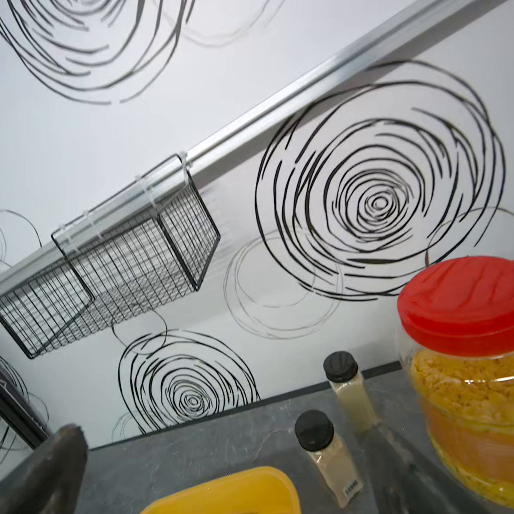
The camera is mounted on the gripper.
> Assuming x increases rightward, does the red-lidded jar have a larger x-coordinate than the image's centre pixel?
a. yes
b. no
a.
> If the red lid swapped spots with whatever lies at the centre of the frame, would the centre item head left or right?
a. left
b. right
b.
